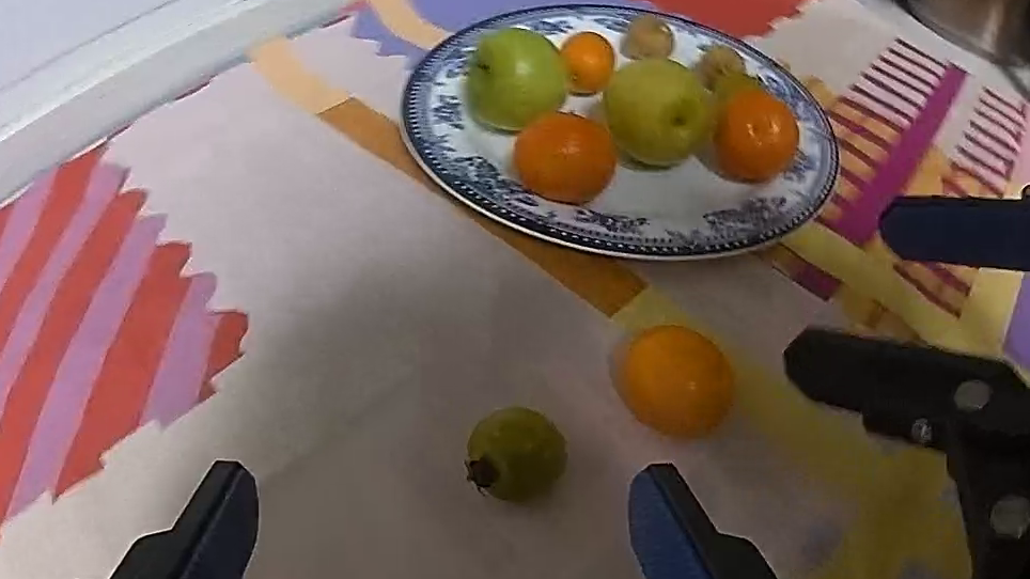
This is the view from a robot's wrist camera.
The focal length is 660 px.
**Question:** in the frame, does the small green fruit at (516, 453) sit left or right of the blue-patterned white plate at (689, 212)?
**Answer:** left

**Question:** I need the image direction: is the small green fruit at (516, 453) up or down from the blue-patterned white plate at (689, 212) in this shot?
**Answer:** down

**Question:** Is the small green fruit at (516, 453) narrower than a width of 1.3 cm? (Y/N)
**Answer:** N

